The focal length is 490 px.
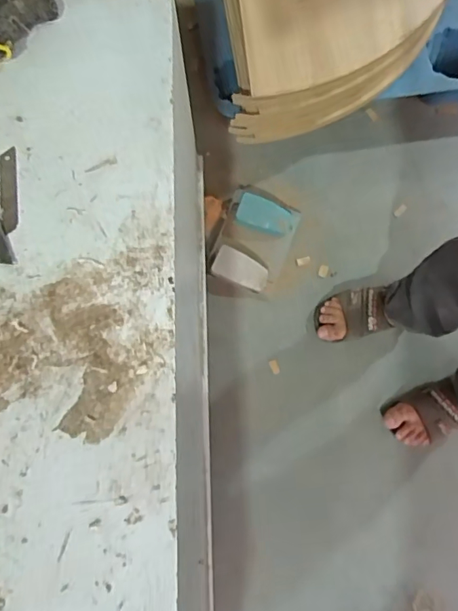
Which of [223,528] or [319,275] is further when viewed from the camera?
[319,275]

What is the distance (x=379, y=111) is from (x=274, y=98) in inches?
14.27

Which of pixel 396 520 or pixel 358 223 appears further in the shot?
pixel 358 223

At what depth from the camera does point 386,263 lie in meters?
1.03

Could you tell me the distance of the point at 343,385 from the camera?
990 mm

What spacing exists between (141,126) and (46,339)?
24.9 cm

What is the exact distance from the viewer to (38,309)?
487mm

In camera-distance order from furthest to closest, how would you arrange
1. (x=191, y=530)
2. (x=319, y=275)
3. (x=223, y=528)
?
(x=319, y=275), (x=223, y=528), (x=191, y=530)

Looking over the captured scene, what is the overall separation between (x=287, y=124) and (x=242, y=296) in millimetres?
355

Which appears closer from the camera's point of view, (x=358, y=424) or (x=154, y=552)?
(x=154, y=552)

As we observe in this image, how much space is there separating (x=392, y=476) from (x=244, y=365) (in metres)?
0.35

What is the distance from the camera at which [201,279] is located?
0.91 m

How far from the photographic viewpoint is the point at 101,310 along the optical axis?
48.7cm

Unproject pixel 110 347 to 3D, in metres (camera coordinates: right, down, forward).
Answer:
(-0.114, 0.039, 0.480)

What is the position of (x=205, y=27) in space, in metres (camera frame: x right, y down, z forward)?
(-0.050, -0.587, 0.995)

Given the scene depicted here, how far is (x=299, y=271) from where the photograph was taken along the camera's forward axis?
1042 millimetres

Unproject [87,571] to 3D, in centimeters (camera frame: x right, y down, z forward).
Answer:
(-12.0, 22.5, 44.0)

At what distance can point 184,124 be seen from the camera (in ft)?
2.98

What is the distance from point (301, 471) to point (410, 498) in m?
0.22

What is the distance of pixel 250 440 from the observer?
37.63 inches

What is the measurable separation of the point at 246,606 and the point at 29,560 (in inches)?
22.61

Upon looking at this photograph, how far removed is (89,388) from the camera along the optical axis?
472 millimetres

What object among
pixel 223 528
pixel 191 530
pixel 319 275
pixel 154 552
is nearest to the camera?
pixel 154 552
